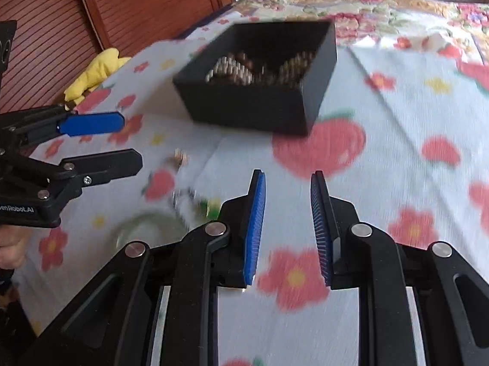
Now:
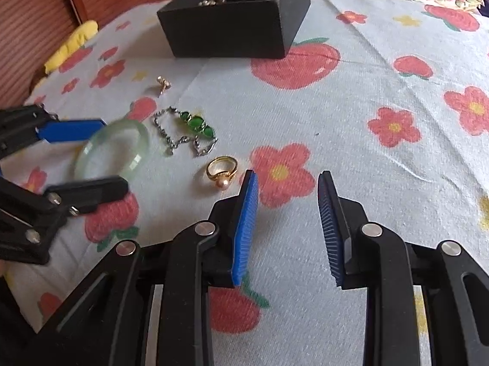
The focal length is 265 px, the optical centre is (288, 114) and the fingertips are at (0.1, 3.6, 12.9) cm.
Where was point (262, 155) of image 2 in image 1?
[280, 257]
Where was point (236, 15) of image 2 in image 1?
[257, 97]
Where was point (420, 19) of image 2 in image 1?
[452, 83]
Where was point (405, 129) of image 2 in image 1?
[424, 232]
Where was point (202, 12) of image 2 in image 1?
[221, 89]
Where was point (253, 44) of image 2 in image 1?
[275, 123]
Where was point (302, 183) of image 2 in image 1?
[317, 290]
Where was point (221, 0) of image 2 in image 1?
[241, 56]
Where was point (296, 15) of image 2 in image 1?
[320, 84]
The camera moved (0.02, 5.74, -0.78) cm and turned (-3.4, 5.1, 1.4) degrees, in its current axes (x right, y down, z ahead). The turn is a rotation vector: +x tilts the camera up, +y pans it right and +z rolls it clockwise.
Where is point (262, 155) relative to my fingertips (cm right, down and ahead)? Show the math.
In image 1: (280, 257)
Lens distortion: too large to triangulate
Depth by eye ≈ 16.2 cm
Right of the camera = (x − centre x) × depth ÷ focal length = (262 − 288) × 16.2 ÷ 265 = -1.6 cm
Down from the camera = (y − centre y) × depth ÷ focal length = (155 − 114) × 16.2 ÷ 265 = 2.5 cm
Offset = (right, down, depth) − fingertips = (-1.6, 2.5, 16.2) − (0.1, 3.6, 12.9) = (-1.7, -1.1, 3.3) cm
Would closing now pinch that exact spot? no
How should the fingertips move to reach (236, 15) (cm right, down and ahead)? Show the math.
In image 1: (257, 97)
Lens distortion: too large to triangulate
Depth by eye ≈ 21.0 cm
Right of the camera ≈ -4.4 cm
Down from the camera ≈ -8.3 cm
Offset = (right, down, depth) − fingertips = (-4.4, -8.3, 21.0) − (0.1, 3.6, 12.9) = (-4.5, -11.9, 8.1) cm
Would closing now pinch that exact spot? no
